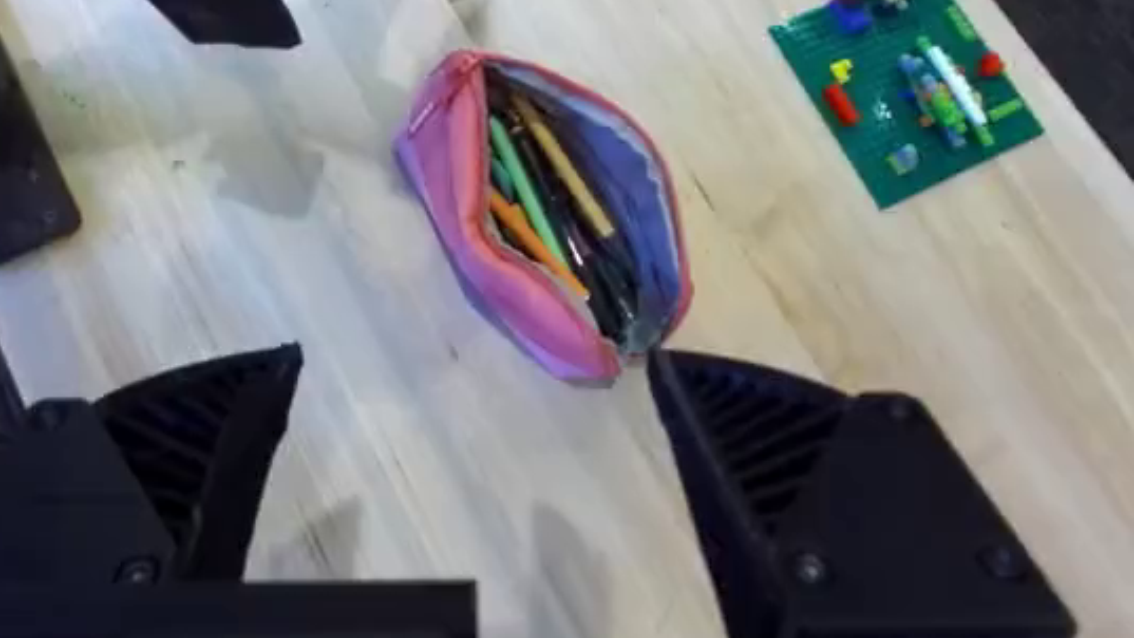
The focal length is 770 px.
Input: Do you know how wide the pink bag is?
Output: 5.2 inches
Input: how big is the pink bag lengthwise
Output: 8.3 inches
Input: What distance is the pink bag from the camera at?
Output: 18.1 inches
